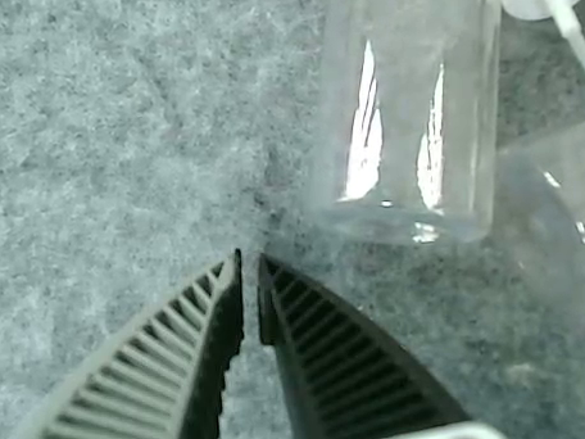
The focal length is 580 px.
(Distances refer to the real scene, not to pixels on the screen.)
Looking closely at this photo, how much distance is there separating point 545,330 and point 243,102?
9.4 centimetres

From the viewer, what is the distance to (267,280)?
122 mm

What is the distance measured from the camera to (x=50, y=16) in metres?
0.160

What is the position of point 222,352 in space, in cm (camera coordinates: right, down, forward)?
(-1.3, 2.5, 10.9)

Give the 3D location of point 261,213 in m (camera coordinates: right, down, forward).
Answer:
(-0.008, -0.001, 0.146)

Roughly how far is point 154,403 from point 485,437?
46 millimetres

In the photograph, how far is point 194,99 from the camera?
153 mm

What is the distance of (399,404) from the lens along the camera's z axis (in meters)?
0.085

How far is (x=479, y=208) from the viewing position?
0.132 meters

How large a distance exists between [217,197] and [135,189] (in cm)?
2.2

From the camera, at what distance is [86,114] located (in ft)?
0.508

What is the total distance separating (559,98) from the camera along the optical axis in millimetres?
146

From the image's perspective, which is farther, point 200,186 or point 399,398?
point 200,186

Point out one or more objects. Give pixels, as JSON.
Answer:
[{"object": "clear bottle", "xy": [409, 72]}]

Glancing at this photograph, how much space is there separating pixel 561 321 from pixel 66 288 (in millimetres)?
121

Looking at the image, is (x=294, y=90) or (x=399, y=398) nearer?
(x=399, y=398)

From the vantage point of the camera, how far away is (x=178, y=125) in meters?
0.152
